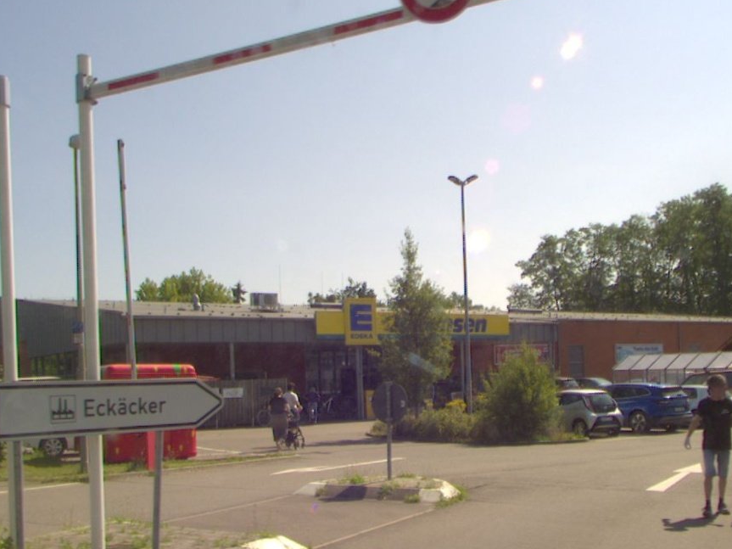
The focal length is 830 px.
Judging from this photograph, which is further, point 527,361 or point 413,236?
point 413,236

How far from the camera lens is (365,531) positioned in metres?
8.74

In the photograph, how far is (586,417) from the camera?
25.2 meters

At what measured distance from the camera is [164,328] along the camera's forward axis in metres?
34.0

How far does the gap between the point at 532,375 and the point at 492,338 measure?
1904 centimetres

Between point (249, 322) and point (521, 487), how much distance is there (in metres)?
24.9

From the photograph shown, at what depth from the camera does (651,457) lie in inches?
708

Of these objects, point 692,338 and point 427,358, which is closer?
point 427,358

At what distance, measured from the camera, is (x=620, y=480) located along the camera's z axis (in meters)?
13.3

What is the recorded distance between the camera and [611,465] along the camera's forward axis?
630 inches

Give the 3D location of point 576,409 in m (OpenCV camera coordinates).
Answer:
(6.56, 4.03, 25.65)

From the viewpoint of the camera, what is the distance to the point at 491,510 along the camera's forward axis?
10211 mm

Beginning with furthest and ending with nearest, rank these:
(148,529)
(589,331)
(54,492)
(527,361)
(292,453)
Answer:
(589,331)
(527,361)
(292,453)
(54,492)
(148,529)

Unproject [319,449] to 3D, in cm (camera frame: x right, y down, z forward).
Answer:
(-130, 475, 2318)

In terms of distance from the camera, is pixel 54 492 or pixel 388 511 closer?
pixel 388 511

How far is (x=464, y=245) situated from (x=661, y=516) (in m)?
18.1

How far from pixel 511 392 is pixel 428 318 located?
5.37m

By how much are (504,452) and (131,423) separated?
15.4 metres

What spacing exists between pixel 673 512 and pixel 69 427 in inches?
291

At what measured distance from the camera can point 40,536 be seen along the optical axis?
298 inches

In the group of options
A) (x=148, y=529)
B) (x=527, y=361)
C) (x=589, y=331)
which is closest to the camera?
(x=148, y=529)

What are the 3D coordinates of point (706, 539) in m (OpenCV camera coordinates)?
(3.50, 2.60, 8.28)

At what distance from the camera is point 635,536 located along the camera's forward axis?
8.32m
